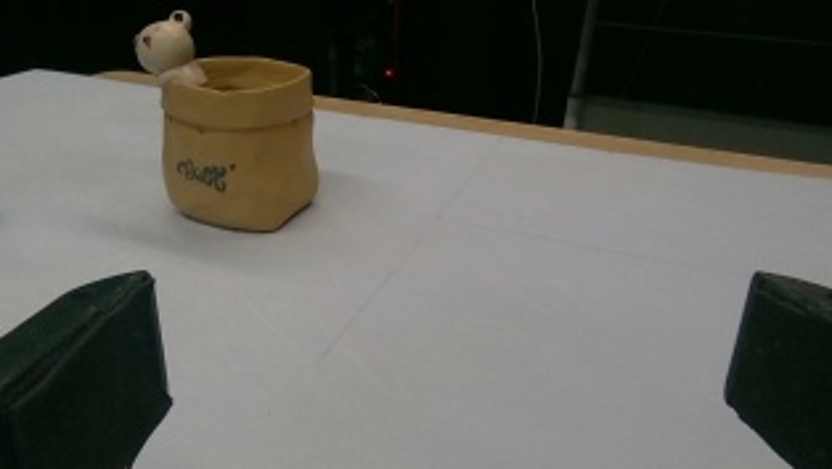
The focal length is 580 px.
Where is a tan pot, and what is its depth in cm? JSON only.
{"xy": [239, 152], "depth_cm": 28.6}
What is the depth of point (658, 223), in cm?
32.7
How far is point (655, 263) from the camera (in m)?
0.290
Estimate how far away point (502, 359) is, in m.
0.227
